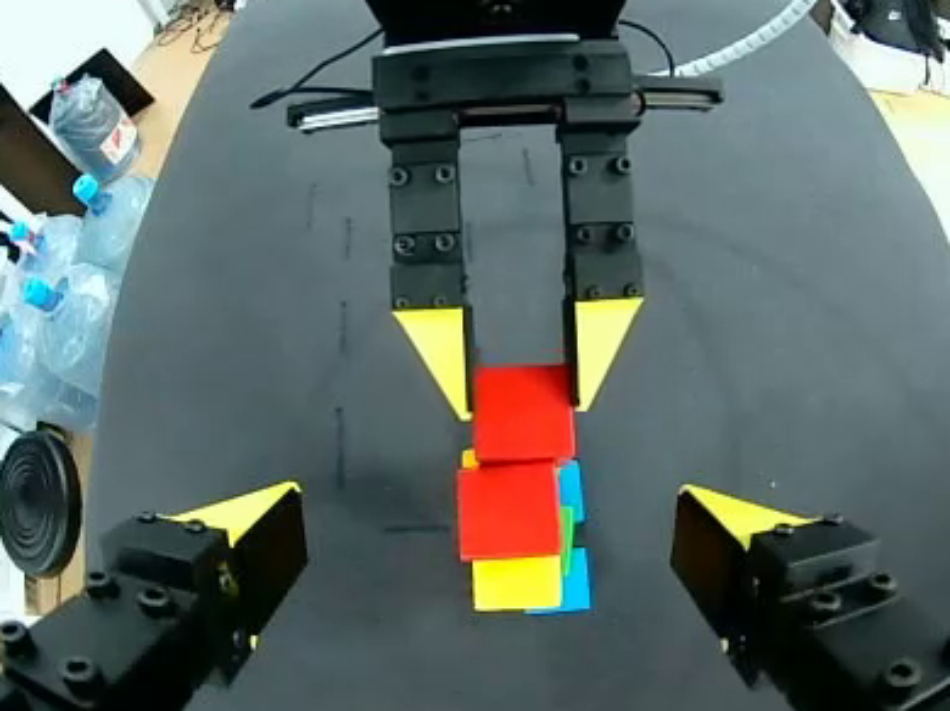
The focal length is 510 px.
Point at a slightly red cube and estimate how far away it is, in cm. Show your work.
Location: (524, 417)
Opposite edges: (473, 415), (573, 415)
Size in pixels = 573 - 473 = 100 px
Real size ≈ 3.2 cm
Distance = focal length · real size / size in pixels = 510 · 3.2 / 100 = 16.3 cm
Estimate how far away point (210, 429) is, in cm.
29.5
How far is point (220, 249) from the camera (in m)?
0.360
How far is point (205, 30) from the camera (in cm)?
200.5
